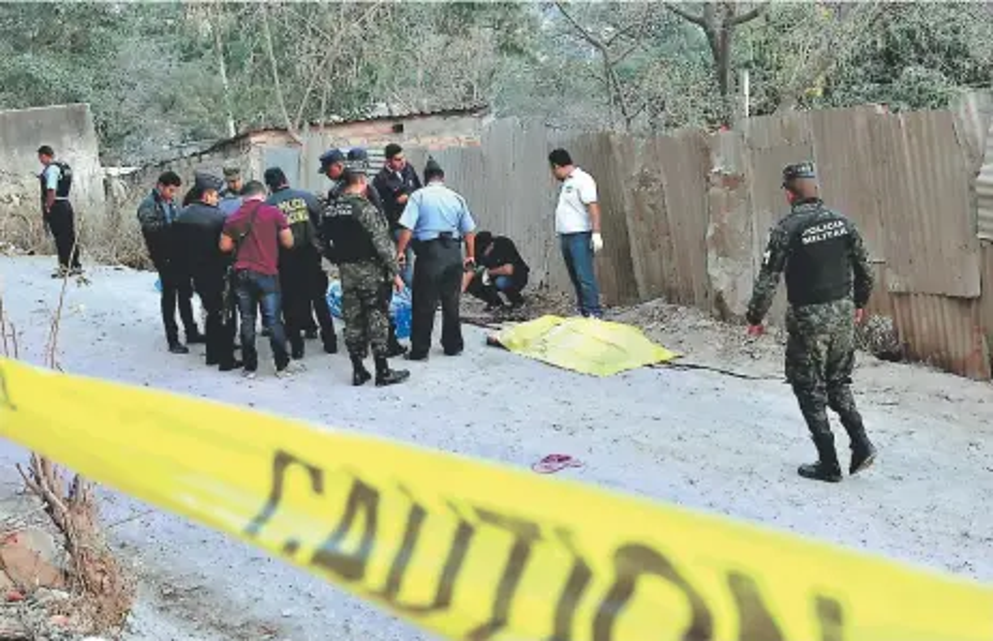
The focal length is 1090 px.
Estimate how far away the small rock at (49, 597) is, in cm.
416.4
